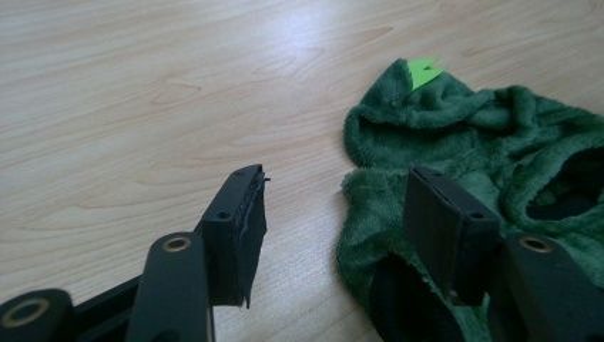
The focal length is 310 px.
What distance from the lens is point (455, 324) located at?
0.365 feet

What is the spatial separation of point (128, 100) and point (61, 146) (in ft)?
0.148

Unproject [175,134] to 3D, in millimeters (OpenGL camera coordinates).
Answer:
(-75, 22, -184)

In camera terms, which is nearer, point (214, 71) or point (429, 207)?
point (429, 207)

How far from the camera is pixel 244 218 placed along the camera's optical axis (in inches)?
3.15

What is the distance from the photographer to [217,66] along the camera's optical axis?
0.713 ft

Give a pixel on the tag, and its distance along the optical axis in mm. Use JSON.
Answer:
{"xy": [426, 70], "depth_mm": 201}

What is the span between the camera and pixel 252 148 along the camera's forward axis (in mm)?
185

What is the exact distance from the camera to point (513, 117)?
18.7 centimetres

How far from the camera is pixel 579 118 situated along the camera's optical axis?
0.173 m

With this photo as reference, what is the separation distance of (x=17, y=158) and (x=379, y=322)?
200 millimetres

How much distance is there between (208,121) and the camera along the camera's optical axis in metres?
0.192

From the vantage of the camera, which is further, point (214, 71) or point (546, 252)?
point (214, 71)

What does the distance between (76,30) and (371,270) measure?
254 mm

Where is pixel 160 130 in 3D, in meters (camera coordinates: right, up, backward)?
(-0.085, 0.024, -0.184)

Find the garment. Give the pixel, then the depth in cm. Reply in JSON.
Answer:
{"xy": [462, 128], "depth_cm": 20.0}

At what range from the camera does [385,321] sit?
0.120m

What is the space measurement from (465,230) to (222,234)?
56 mm
